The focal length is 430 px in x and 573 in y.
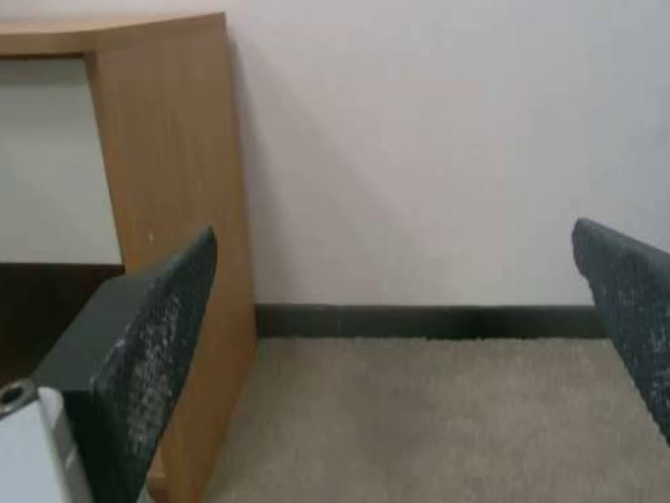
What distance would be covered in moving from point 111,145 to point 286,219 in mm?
385

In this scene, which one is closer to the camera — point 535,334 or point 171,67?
point 171,67

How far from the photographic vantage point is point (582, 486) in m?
0.564

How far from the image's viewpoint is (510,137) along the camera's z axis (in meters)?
0.681

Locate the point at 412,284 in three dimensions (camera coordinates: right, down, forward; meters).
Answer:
(0.141, 0.045, 0.781)

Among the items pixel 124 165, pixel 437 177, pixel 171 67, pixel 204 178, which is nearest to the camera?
pixel 124 165

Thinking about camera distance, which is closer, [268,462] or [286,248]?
[268,462]

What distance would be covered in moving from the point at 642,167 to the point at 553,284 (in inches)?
8.04

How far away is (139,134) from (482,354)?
0.612 m

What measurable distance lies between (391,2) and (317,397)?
0.480 meters

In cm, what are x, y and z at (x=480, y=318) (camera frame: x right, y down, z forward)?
(26.8, 9.3, 78.4)

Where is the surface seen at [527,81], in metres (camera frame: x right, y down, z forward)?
(0.302, -0.201, 0.650)

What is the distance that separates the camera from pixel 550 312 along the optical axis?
0.772 m

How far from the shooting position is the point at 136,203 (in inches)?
17.11

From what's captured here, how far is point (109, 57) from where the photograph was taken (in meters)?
0.387

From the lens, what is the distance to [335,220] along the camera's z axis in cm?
75.4

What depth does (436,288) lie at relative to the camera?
779 millimetres

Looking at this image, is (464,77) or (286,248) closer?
(464,77)

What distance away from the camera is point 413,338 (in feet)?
2.643

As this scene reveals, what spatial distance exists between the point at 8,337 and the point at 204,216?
432 mm

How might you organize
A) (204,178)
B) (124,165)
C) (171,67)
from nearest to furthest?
(124,165) < (171,67) < (204,178)

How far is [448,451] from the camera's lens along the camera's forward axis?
61.8cm

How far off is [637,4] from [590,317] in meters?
0.402
